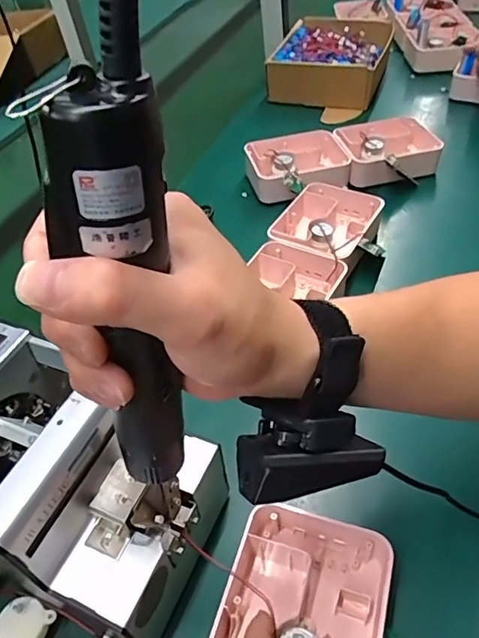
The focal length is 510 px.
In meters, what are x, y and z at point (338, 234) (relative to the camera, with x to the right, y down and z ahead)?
(0.123, -0.105, 0.639)

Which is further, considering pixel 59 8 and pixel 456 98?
pixel 59 8

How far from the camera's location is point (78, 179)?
160mm

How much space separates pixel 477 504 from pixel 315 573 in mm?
136

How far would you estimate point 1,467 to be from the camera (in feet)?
1.17

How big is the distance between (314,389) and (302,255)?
344mm

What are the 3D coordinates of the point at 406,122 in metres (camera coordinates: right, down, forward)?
(0.233, -0.274, 0.716)

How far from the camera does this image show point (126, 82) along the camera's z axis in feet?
0.51

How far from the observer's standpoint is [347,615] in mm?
349

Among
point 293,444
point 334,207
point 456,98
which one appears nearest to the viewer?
point 293,444

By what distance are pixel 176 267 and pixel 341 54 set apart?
2.564ft

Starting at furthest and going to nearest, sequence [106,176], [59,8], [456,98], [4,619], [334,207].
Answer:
[59,8] > [456,98] > [334,207] > [4,619] > [106,176]

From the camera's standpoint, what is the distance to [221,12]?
5.110 feet

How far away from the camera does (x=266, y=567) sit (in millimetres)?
370

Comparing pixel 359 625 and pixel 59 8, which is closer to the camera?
pixel 359 625

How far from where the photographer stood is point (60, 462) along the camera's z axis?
0.967 ft

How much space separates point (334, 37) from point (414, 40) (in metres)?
0.17

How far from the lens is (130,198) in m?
0.17

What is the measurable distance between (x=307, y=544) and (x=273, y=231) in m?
0.33

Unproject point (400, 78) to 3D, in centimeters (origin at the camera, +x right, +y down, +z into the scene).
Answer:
(29.7, -44.4, 94.7)

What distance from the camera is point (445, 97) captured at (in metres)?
0.85

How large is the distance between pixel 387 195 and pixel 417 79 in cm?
38.7

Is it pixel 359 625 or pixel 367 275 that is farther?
pixel 367 275
